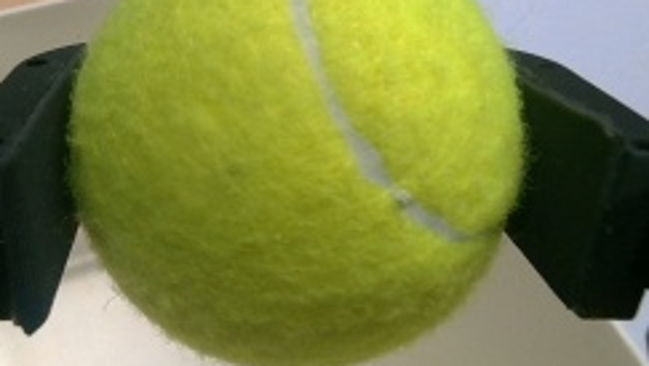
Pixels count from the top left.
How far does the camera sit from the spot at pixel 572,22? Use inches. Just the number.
16.3
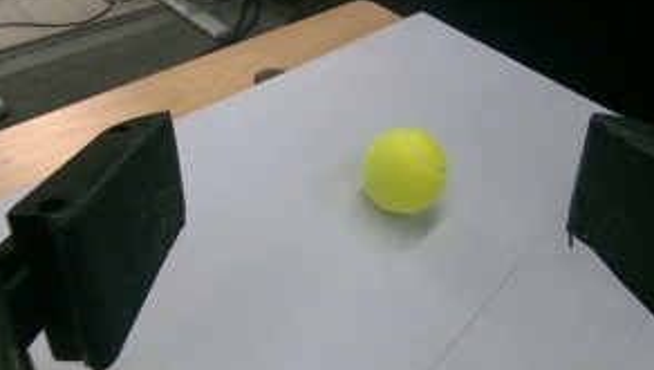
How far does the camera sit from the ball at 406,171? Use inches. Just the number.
13.8
